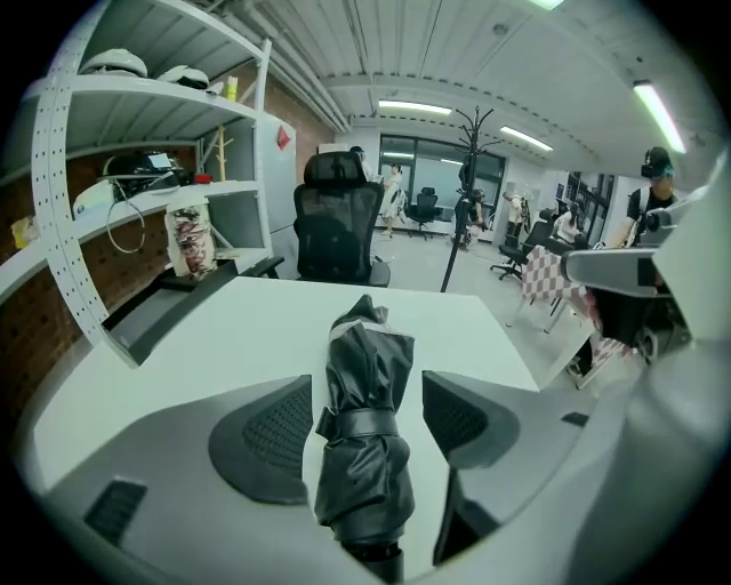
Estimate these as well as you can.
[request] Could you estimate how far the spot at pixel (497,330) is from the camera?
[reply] About 25 cm
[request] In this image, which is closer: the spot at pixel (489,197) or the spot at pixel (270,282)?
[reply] The spot at pixel (270,282)
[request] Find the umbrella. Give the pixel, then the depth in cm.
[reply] (367,399), 11 cm
